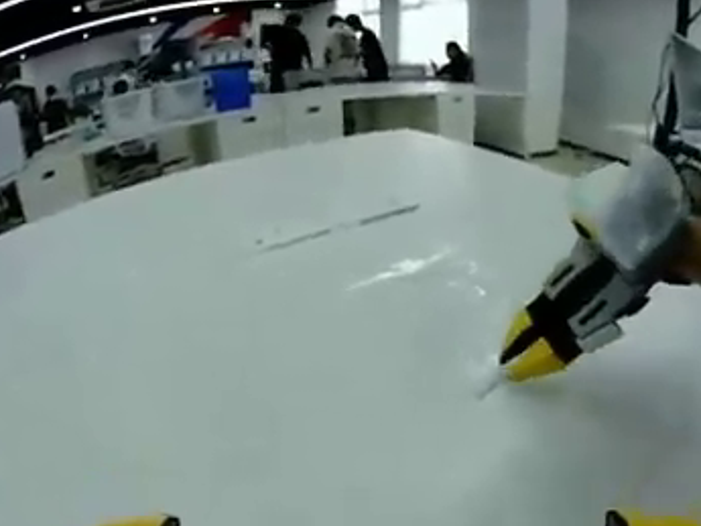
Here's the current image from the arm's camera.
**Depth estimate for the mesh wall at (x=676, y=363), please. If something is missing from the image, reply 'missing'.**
missing

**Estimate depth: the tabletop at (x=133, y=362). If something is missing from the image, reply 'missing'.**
37.6 centimetres.

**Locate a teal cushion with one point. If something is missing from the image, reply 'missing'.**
missing

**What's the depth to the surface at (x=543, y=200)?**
73.7 centimetres.

